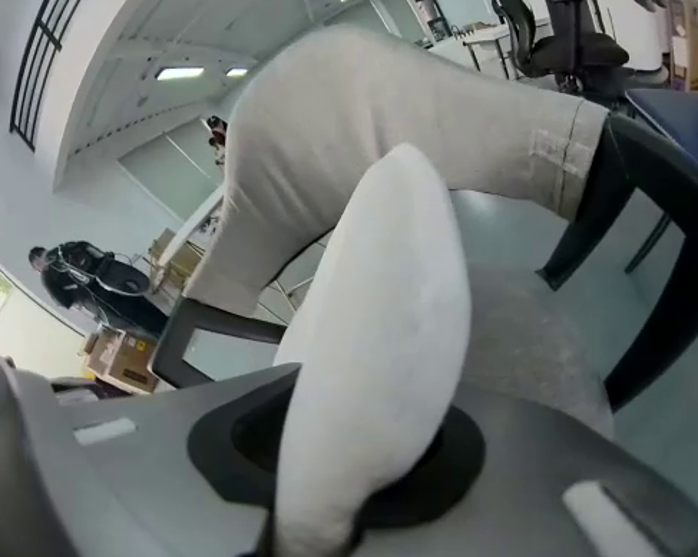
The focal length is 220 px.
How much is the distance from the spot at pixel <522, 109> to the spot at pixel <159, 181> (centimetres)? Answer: roughly 487.6 cm
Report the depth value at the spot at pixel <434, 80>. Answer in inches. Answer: Estimated at 6.0 in.
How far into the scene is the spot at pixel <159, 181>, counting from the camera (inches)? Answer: Its depth is about 116.4 in.
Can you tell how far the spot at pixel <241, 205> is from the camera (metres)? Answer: It's roughly 0.292 m from the lens.
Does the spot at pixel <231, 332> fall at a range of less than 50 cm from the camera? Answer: yep
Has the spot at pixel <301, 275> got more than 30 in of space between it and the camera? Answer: yep
